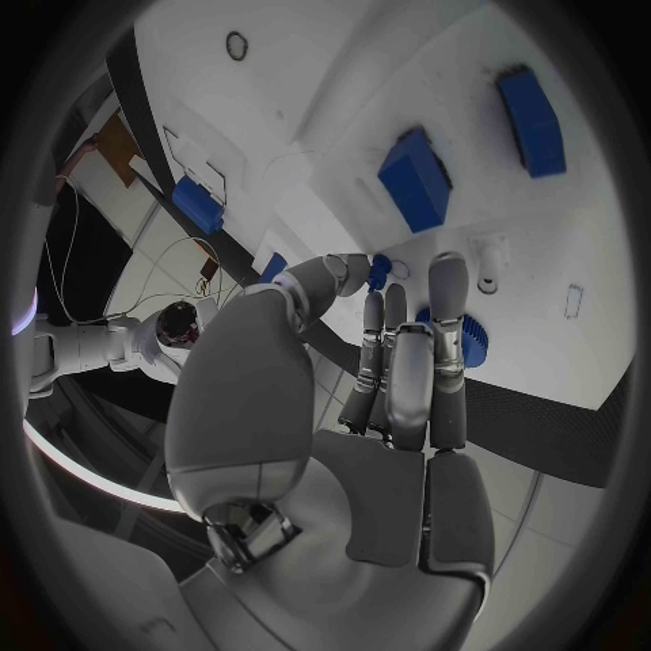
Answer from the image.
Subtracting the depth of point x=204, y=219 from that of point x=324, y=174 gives -8.9 centimeters.
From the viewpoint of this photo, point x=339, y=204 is 9.2 centimeters away.
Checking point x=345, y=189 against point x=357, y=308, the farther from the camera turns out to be point x=357, y=308.
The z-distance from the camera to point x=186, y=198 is 15.0 centimeters.
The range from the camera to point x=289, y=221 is 14.3 centimeters.
